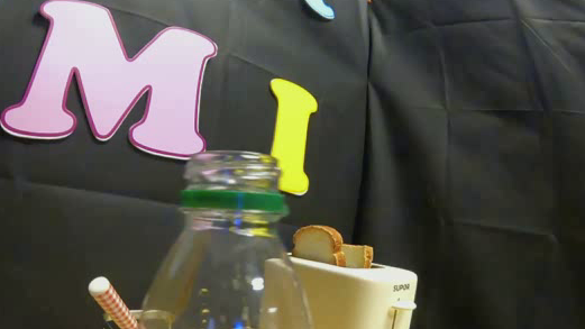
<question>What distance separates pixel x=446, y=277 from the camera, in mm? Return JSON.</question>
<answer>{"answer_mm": 903}</answer>
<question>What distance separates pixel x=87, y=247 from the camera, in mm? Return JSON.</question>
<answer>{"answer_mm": 440}</answer>
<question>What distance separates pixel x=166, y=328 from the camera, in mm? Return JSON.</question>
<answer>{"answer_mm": 86}</answer>
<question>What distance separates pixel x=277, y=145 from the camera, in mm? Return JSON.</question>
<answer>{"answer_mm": 797}</answer>
